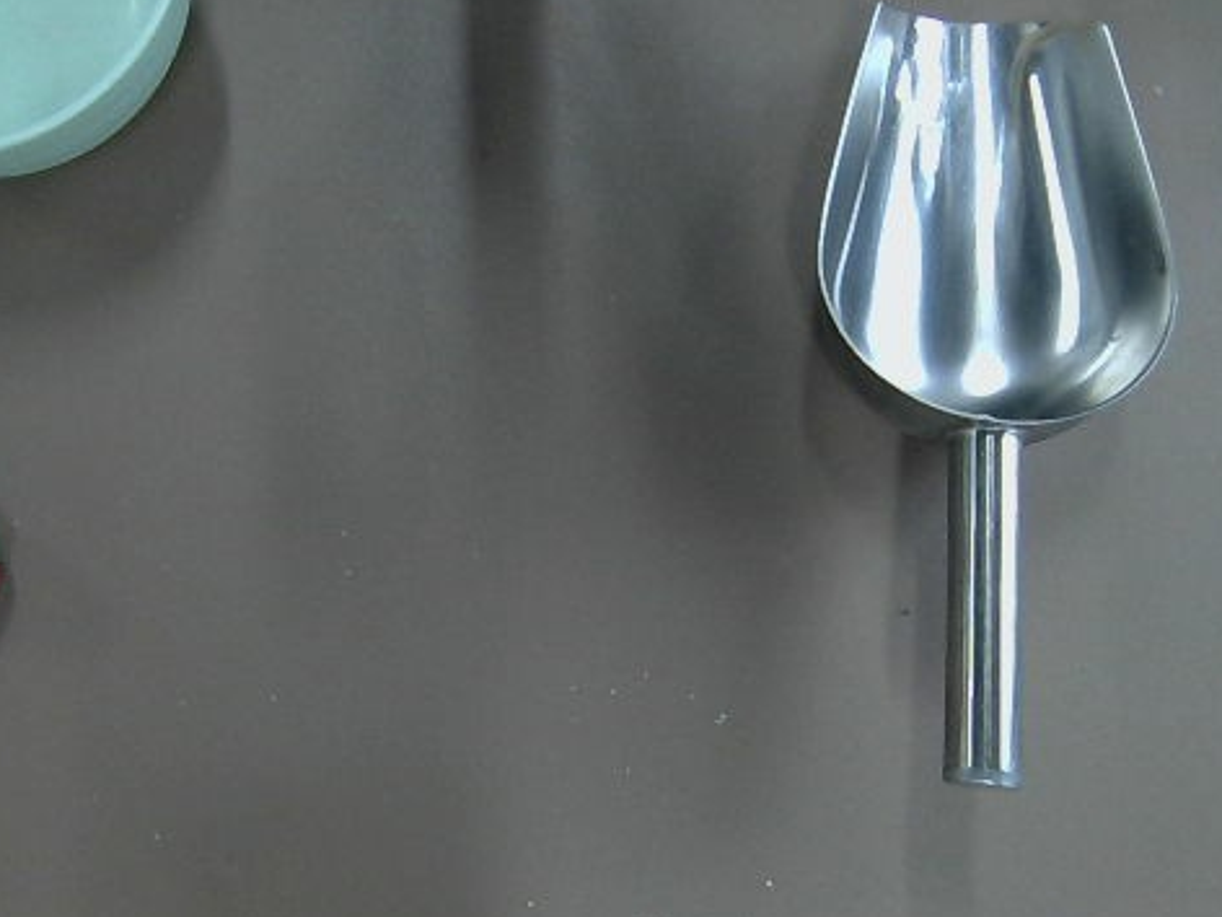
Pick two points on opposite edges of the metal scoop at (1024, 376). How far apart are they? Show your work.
True size ≈ 7.4 cm
Endpoints: (890, 410), (1164, 341)
Size in pixels = √((1164 - 890)² + (410 - 341)²) = 283 px
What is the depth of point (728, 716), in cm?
35.6
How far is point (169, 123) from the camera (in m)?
0.383
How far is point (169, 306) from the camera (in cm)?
37.6
